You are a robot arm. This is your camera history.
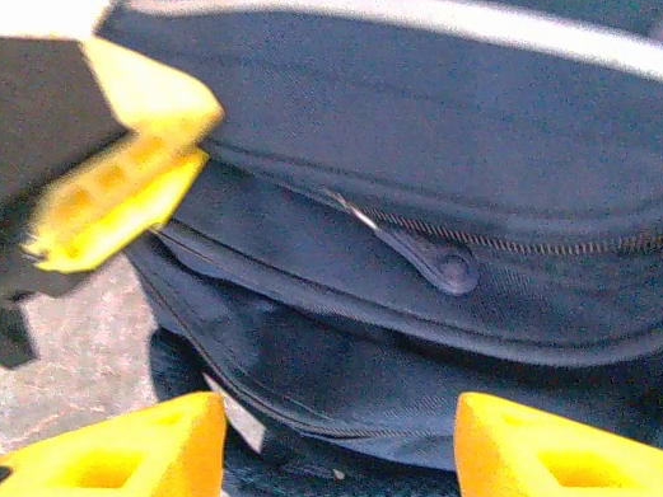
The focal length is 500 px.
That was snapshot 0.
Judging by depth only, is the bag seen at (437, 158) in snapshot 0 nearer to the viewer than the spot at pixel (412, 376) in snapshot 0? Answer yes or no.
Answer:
yes
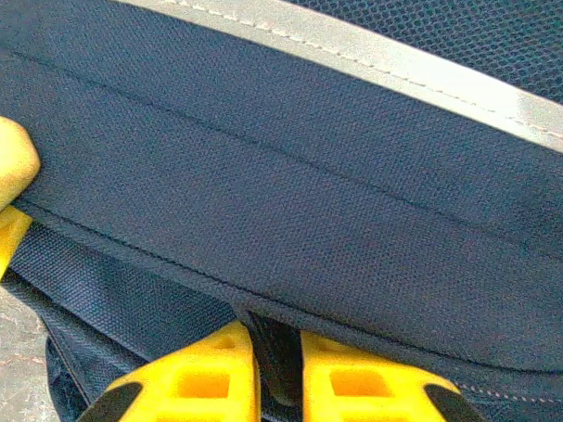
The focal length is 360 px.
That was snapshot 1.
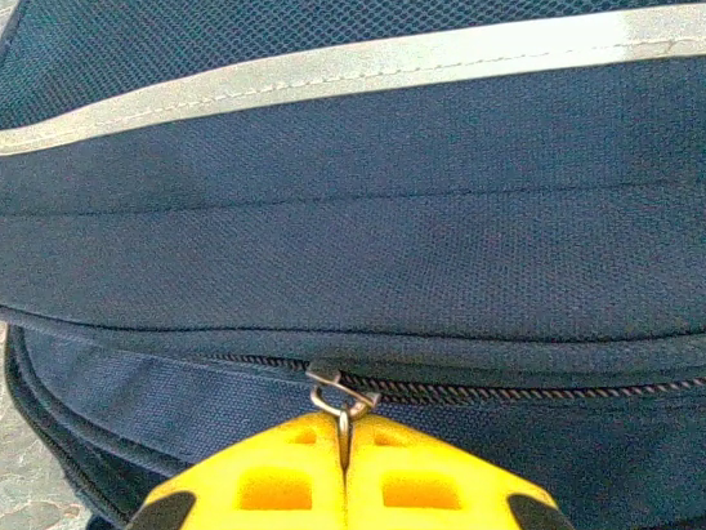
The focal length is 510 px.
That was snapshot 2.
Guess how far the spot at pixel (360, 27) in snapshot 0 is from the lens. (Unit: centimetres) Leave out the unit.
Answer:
15.1
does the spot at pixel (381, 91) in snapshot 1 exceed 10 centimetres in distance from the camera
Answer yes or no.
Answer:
no
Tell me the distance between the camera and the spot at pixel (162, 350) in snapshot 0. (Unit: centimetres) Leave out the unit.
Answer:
21.7
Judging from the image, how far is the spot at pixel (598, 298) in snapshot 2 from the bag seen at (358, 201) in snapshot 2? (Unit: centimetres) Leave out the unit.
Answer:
5.0
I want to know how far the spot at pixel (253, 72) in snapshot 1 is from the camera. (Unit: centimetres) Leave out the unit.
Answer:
8.3
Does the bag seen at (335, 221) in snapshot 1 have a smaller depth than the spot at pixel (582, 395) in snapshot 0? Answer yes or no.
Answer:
yes
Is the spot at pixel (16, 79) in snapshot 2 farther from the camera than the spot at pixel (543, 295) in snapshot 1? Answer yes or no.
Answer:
yes
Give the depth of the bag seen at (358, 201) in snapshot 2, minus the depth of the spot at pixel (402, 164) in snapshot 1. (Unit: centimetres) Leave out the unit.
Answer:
2.7
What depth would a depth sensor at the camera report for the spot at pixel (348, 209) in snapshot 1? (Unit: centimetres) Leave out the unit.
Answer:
8.1
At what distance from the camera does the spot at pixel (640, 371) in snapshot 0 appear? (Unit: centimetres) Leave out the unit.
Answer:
15.1
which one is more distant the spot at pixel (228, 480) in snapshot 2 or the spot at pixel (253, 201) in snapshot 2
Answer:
spot at pixel (253, 201) in snapshot 2
